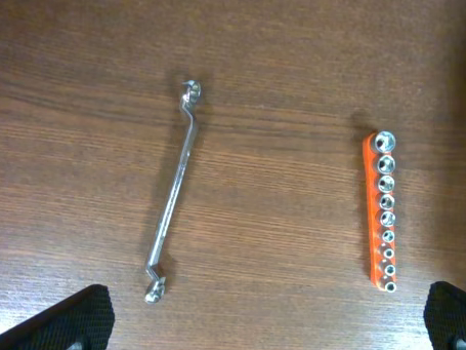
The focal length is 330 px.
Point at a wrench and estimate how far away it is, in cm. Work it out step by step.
Location: (194, 89)
Endpoints: (150, 303), (195, 81)
Size in pixels = √((195 - 150)² + (303 - 81)²) = 227 px
Real size ≈ 16.5 cm
Depth = focal length × real size / size in pixels = 330 × 16.5 / 227 = 24.0 cm
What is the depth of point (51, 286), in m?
0.25
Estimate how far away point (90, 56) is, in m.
0.24
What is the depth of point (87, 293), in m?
0.09
